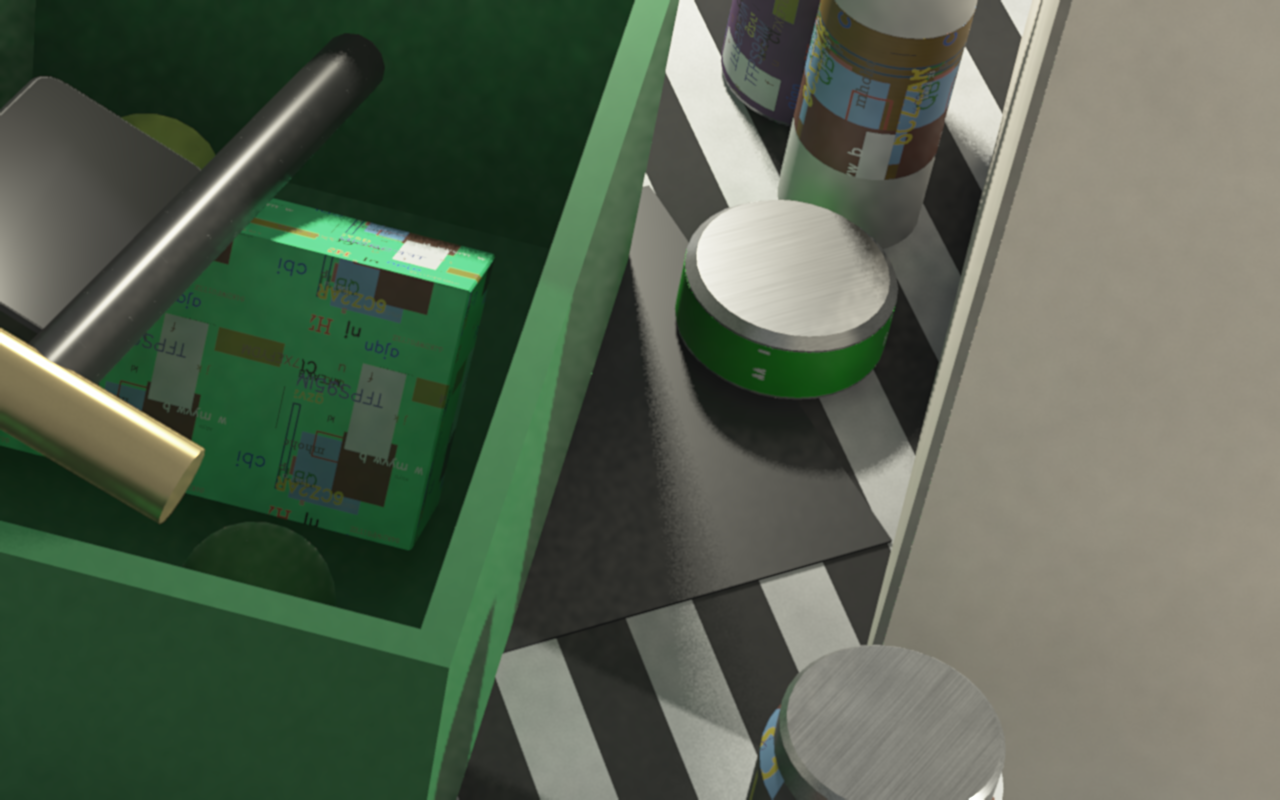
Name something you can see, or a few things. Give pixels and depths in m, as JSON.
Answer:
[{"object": "can", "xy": [785, 299], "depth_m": 1.461}]

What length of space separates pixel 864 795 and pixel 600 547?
0.280m

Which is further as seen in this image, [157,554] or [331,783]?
[157,554]

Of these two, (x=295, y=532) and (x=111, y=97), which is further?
(x=111, y=97)

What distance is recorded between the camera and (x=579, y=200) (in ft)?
4.209

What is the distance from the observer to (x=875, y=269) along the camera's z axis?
4.858ft

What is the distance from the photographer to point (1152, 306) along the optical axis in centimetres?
115.7

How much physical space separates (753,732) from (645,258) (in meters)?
0.244

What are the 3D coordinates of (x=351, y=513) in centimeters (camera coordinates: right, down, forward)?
(-10.3, 4.1, 134.2)

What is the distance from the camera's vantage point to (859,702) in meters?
1.170

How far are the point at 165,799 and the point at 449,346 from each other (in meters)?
0.208

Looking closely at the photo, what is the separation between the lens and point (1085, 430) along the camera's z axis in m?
1.198

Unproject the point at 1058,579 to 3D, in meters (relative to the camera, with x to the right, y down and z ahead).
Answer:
(0.139, 0.060, 1.247)

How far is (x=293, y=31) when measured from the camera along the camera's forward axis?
1.458 metres

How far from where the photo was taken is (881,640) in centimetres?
129.2

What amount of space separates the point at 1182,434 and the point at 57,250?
37.9 centimetres

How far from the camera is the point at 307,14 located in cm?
145.1

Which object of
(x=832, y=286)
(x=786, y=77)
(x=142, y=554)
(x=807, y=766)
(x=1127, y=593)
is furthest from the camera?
(x=786, y=77)
